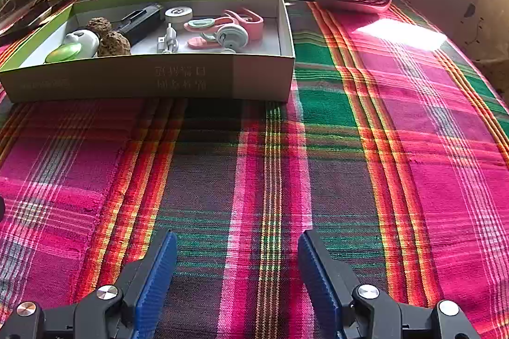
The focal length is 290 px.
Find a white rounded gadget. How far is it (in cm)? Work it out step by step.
Location: (232, 36)
Endpoints: (218, 29), (247, 44)
Size in pixels = √((247 - 218)² + (44 - 29)²) = 33 px
True size ≈ 2.6 cm
Depth = focal length · true size / size in pixels = 290 · 2.6 / 33 = 22.8 cm
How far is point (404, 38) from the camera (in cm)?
27.7
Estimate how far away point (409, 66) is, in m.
0.232
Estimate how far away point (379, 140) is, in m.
0.168
